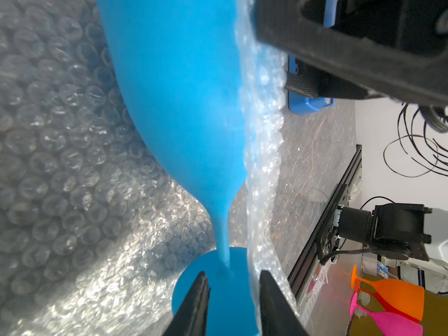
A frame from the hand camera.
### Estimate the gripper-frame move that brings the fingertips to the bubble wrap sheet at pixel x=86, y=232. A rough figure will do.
Left: 79 mm, up: 14 mm, forward: 13 mm

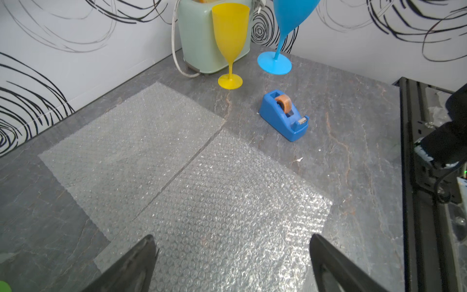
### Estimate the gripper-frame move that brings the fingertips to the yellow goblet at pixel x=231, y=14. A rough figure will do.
Left: 2 mm, up: 175 mm, forward: 412 mm

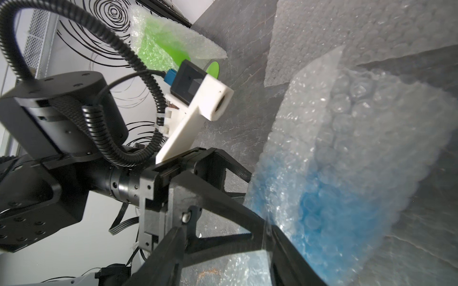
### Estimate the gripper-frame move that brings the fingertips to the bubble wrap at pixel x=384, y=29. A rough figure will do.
Right: 145 mm, up: 109 mm, forward: 113 mm

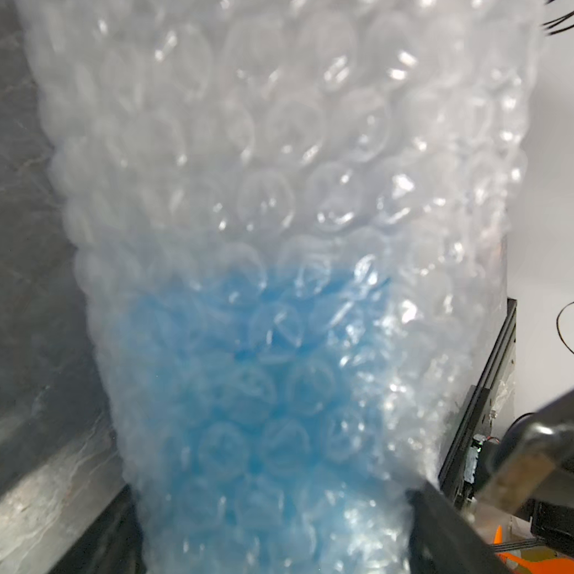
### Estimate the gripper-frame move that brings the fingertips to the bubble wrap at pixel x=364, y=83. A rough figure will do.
Right: 13 mm, up: 87 mm, back: 1 mm

